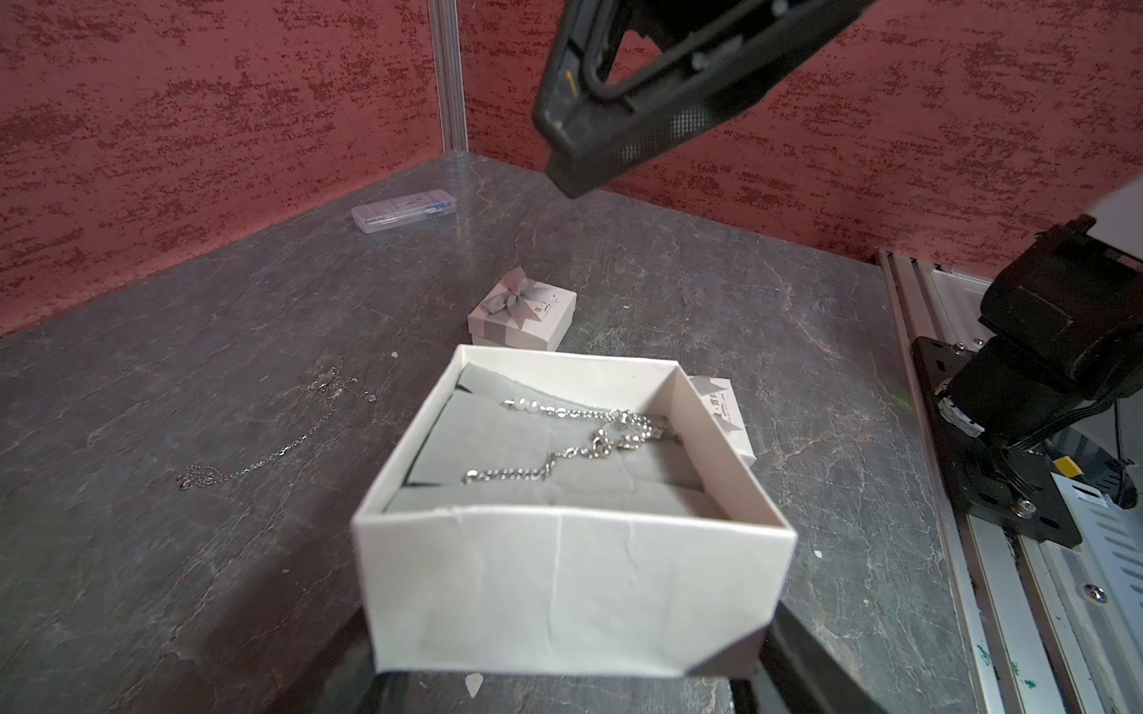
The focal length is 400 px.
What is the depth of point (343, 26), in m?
0.53
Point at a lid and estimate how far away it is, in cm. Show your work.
Location: (522, 316)
Edge pixels: (478, 304), (572, 313)
Span in the image = √((572 − 478)² + (313 − 304)²) = 94 px
Real span ≈ 8.4 cm
Depth = focal length × real span ÷ span in the image = 400 × 8.4 ÷ 94 = 35.7 cm
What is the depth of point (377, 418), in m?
0.30
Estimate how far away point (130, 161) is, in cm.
38.4
